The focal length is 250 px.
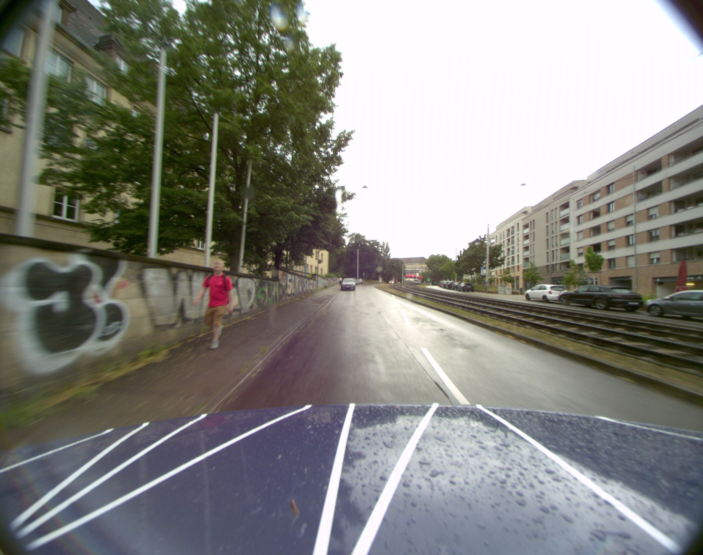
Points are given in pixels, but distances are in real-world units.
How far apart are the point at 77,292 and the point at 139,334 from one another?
3.93 feet

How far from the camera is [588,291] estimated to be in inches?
654

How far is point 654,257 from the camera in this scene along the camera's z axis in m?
31.2

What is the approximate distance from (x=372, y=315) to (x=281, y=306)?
15.1ft

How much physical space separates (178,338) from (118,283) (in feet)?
5.63

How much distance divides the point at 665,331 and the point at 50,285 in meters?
15.4

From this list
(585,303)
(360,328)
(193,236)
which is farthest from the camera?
(585,303)

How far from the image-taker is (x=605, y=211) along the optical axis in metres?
38.6

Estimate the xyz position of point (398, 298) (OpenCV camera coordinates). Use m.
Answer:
(3.90, 1.54, 21.13)

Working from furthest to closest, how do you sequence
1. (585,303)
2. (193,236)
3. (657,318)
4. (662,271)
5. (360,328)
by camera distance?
(662,271) → (585,303) → (657,318) → (193,236) → (360,328)

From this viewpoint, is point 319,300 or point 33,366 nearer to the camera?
point 33,366

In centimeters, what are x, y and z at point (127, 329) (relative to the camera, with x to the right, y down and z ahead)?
(-356, 79, 391)

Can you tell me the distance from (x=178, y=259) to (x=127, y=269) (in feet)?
70.4

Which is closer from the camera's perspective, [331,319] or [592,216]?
[331,319]

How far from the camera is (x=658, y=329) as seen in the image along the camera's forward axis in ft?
28.3

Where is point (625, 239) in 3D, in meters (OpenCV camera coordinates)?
(38.75, -5.78, 35.15)

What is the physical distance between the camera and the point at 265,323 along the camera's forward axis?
8.24m

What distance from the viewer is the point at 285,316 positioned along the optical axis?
979 centimetres

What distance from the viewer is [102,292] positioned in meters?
3.48

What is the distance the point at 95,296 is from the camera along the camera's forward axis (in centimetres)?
340

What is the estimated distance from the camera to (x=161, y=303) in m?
4.60

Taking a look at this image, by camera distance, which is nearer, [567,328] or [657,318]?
[567,328]

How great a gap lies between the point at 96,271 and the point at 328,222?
1170cm
